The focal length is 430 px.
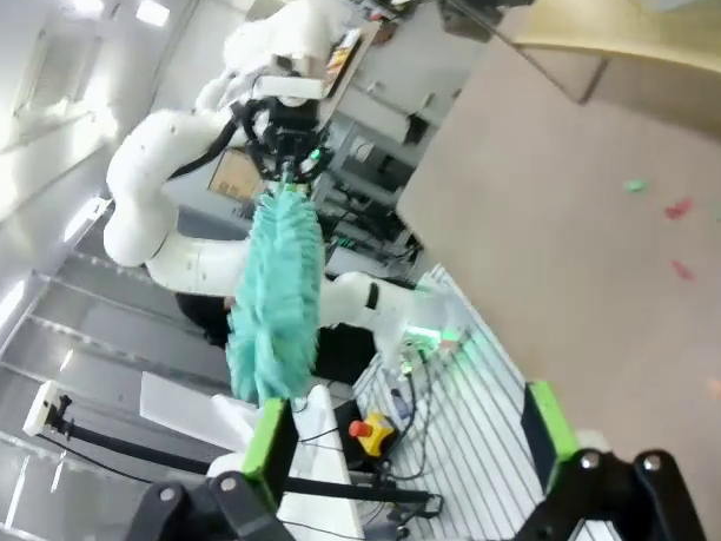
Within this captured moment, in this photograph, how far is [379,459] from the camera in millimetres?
876

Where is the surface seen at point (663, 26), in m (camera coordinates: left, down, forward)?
(-0.274, -0.221, 0.270)

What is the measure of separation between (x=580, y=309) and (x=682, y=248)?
0.502ft

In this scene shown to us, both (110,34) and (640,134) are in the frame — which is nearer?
(640,134)

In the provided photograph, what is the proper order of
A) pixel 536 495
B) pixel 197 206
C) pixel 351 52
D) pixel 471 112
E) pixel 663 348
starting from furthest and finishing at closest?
1. pixel 197 206
2. pixel 351 52
3. pixel 471 112
4. pixel 536 495
5. pixel 663 348

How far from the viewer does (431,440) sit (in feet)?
2.738

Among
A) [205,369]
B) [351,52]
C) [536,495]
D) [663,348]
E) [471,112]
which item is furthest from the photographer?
[205,369]

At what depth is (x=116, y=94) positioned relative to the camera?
2948mm

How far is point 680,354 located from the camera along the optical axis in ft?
1.084

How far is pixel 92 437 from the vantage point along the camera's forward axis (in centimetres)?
41.4

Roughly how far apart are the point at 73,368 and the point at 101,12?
261.8 centimetres

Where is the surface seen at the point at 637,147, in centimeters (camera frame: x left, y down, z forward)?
(-36.1, -16.1, 46.2)

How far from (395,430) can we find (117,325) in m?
3.258

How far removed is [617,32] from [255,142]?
467mm

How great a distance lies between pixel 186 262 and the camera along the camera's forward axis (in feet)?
2.562

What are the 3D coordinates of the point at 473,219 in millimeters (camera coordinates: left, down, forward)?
(-209, -94, 775)

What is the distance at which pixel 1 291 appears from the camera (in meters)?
2.315

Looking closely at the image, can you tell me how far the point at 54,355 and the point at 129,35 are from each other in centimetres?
256.6

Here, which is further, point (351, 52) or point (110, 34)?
point (110, 34)

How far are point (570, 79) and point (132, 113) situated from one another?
391.3 cm

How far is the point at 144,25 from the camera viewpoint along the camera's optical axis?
281.7cm

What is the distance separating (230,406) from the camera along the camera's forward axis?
833 millimetres

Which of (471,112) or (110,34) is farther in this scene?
(110,34)
